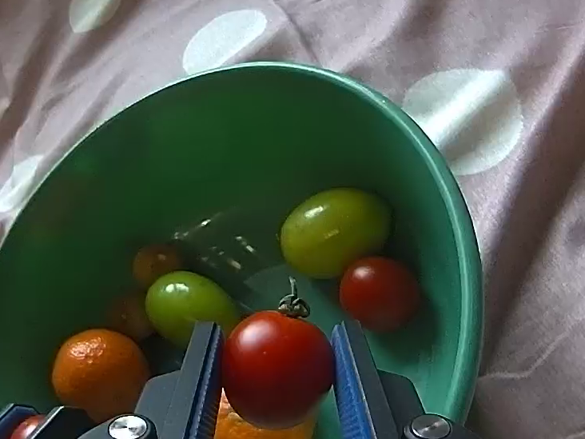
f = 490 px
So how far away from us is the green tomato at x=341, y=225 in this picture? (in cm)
19.2 cm
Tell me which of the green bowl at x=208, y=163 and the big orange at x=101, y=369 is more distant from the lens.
The green bowl
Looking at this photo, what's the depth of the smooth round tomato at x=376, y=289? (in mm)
181 mm
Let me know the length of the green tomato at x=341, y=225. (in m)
0.046 m
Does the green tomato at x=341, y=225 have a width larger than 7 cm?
No
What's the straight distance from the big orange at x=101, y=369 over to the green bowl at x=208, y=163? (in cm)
10.5 cm
